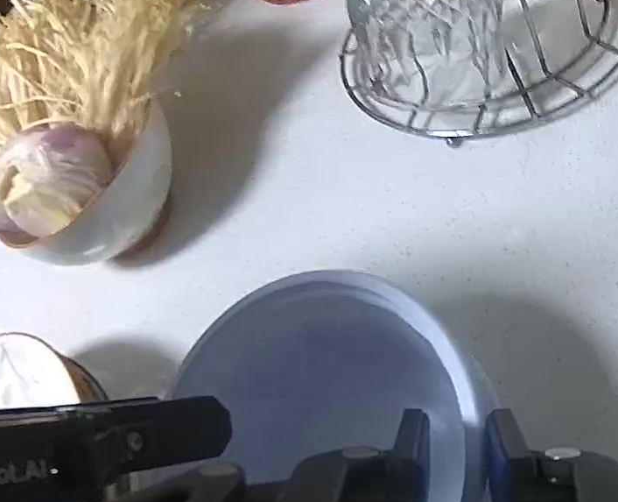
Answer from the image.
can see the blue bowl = yes
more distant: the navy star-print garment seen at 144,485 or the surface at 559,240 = navy star-print garment not visible
